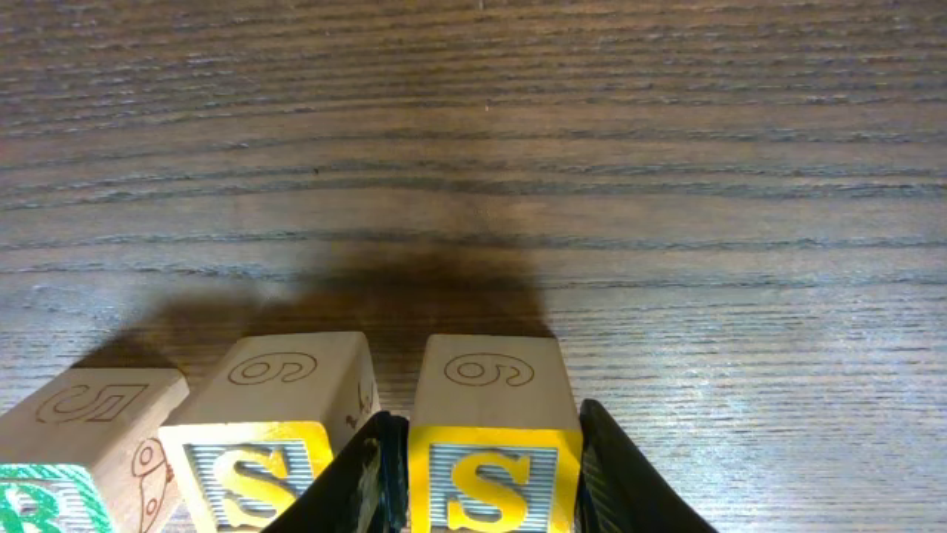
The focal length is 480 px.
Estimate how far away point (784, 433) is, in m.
0.118
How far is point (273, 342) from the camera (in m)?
0.108
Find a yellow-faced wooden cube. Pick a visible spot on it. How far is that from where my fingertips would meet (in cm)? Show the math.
Where the fingertips would meet: at (469, 437), depth ~ 9.5 cm
Yellow-faced wooden cube: at (494, 436), depth ~ 7.8 cm
Ahead = object depth - fingertip depth = 7.8 - 9.5 = -1.7 cm
Right of the fingertips ~ 0.4 cm
Down from the fingertips ~ -0.6 cm
Straight-line distance = sqrt(ahead**2 + right**2 + down**2) = sqrt((-1.7)**2 + 0.4**2 + (-0.6)**2) = 1.8 cm
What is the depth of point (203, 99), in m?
0.094
